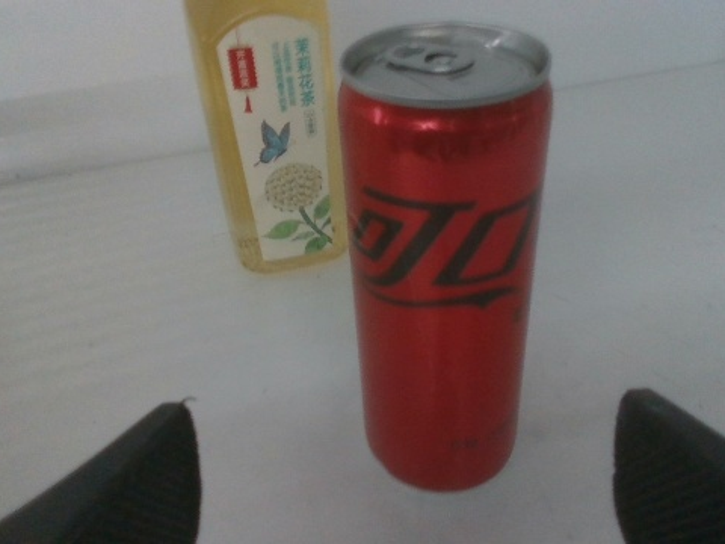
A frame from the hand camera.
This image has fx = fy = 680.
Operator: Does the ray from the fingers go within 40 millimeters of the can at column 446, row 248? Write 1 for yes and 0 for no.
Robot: 1
